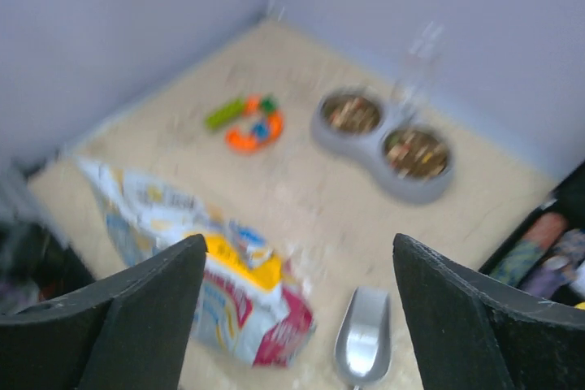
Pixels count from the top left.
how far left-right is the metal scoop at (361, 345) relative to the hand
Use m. right: 0.096
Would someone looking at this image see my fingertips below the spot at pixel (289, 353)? no
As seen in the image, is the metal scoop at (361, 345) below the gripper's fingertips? yes
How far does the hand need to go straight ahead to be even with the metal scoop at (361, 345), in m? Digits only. 0.125
